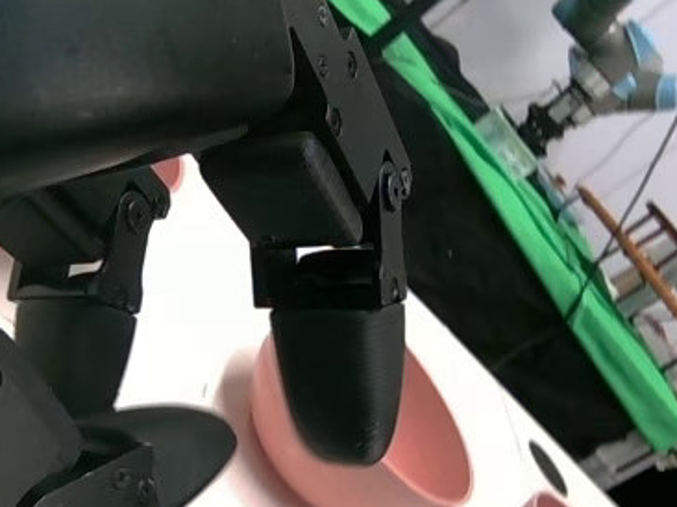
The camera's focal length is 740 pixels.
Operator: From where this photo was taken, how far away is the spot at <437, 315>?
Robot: 109.2 cm
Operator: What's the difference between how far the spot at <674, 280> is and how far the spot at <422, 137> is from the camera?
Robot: 68.2 cm
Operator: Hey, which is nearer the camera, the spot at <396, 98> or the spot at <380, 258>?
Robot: the spot at <380, 258>
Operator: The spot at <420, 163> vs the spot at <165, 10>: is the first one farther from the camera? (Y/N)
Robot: Y
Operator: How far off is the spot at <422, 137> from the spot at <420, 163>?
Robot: 3.6 cm
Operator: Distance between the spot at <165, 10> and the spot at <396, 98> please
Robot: 98.7 cm
